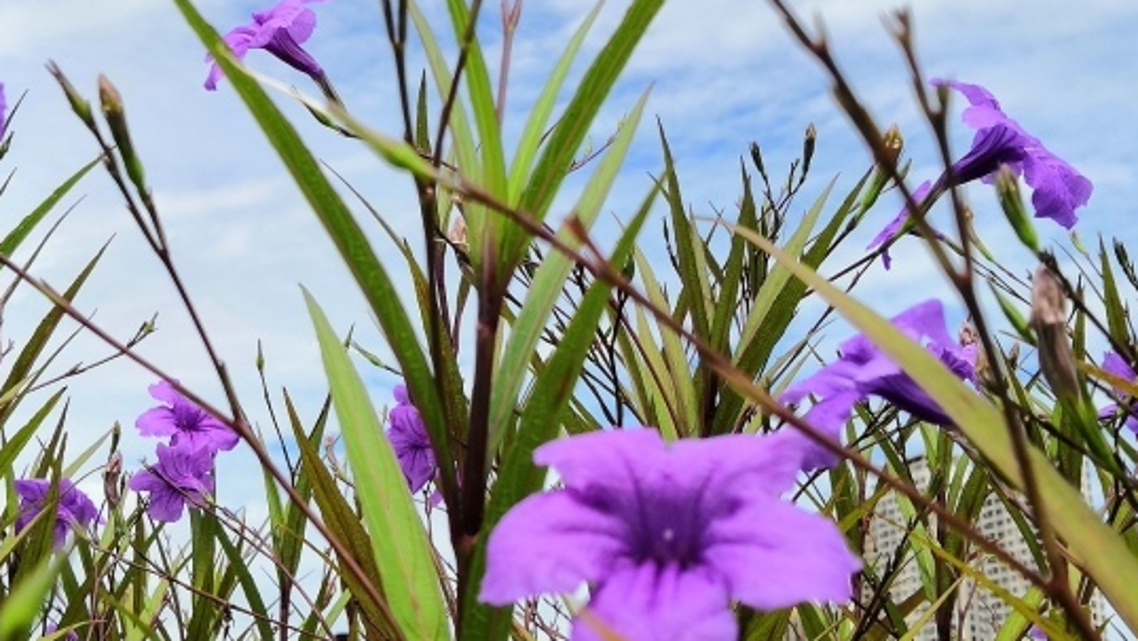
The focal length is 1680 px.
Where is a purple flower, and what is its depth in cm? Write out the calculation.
Location: (667, 551)
Edges: (489, 559), (845, 542)
Apparent size = √((845 - 489)² + (559 - 542)²) = 356 px
Real size ≈ 4.8 cm
Depth = focal length × real size / apparent size = 1680 × 4.8 / 356 = 22.7 cm
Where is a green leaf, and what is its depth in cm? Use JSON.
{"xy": [1120, 591], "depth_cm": 21.0}
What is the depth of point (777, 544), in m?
0.225
